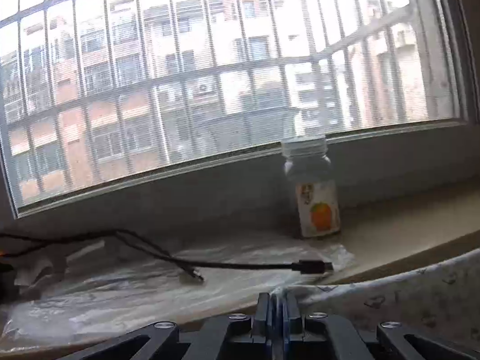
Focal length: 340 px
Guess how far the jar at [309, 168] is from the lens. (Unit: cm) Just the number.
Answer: 28.1
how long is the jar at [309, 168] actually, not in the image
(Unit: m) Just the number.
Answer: 0.084
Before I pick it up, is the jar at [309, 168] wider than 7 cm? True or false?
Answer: false
